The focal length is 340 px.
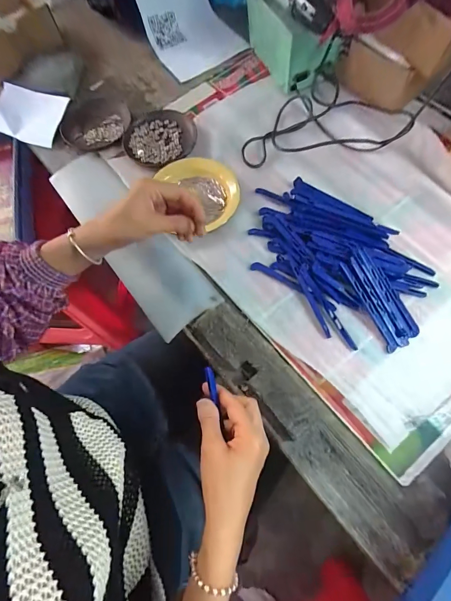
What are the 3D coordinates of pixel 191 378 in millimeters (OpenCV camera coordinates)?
(-61, 142, 617)

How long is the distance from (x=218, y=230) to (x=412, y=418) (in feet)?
1.101

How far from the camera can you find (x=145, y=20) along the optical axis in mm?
635

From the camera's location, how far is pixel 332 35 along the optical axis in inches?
19.97

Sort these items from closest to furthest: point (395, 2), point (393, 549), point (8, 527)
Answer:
1. point (8, 527)
2. point (393, 549)
3. point (395, 2)

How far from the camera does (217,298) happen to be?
0.451 metres

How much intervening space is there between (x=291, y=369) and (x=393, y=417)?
12.1 centimetres

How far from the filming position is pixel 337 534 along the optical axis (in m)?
0.853

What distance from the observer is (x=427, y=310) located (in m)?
0.427

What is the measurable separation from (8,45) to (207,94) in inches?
15.26

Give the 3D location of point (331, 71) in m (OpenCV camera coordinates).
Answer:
(0.181, -0.393, 0.582)

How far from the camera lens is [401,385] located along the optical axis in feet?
1.296

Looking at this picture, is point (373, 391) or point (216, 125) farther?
point (216, 125)

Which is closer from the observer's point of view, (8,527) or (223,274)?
(8,527)

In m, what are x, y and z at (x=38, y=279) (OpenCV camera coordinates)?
(-0.220, -0.025, 0.399)

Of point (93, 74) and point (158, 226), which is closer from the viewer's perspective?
point (158, 226)

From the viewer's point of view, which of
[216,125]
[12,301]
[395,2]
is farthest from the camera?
[216,125]

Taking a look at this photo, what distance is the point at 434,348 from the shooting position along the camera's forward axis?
0.409 m

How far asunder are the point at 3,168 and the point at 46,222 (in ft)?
0.825

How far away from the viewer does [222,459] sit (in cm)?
31.8

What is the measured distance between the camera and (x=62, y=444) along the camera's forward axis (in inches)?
13.59

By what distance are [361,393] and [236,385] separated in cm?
14.5

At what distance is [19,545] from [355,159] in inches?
22.23
